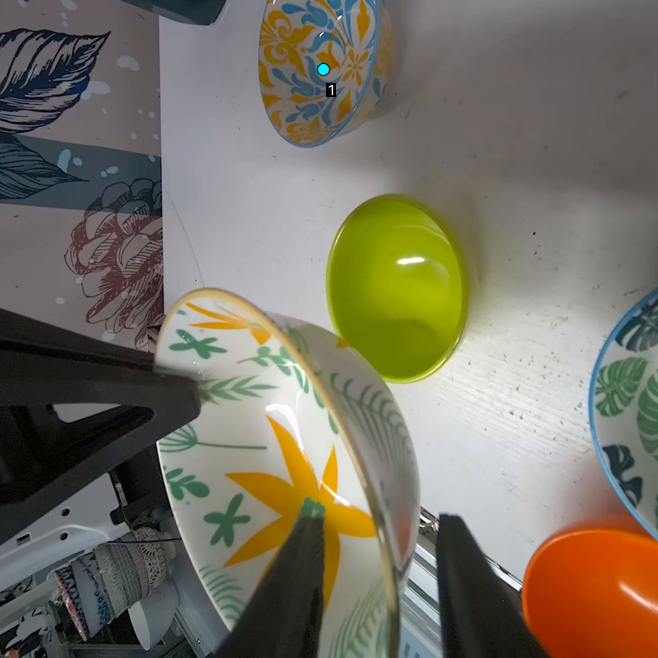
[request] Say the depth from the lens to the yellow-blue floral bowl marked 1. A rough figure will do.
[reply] 30 cm
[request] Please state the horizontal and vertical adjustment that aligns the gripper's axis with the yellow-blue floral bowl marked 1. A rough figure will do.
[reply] left 5 cm and up 13 cm
